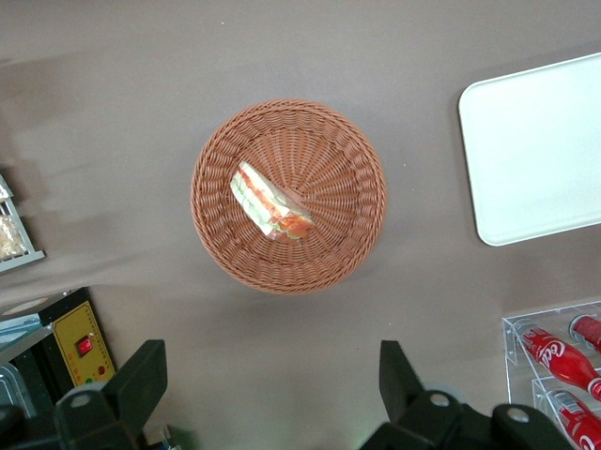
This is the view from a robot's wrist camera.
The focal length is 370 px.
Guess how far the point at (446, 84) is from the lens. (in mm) Roughly 567 millimetres
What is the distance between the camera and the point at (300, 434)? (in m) Roughly 0.675 metres
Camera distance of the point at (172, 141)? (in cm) Roughly 58.5 centimetres
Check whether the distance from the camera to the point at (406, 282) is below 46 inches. Yes
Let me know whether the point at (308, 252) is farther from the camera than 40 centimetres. Yes
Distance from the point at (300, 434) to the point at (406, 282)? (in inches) Roughly 13.7 inches
